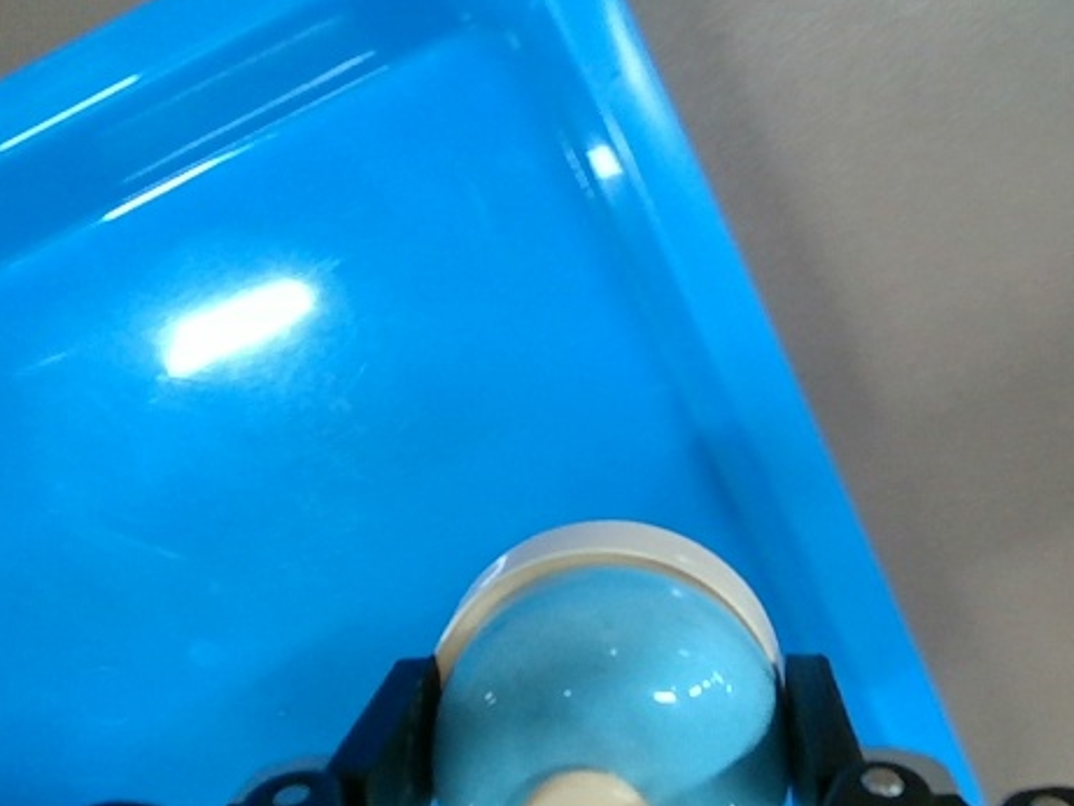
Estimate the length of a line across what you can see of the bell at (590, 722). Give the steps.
Physical size ≈ 5.1 cm
Endpoints: (436, 722), (783, 722)
Apparent size = 783 - 436 = 347 px
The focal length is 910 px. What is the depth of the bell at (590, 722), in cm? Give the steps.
Distance from the camera = focal length * physical size / apparent size = 910 * 5.1 / 347 = 13.4 cm
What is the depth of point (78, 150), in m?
0.191
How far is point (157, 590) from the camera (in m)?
0.228
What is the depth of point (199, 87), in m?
0.187
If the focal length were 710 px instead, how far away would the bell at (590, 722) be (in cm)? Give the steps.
Distance from the camera = focal length * physical size / apparent size = 710 * 5.1 / 347 = 10.4 cm
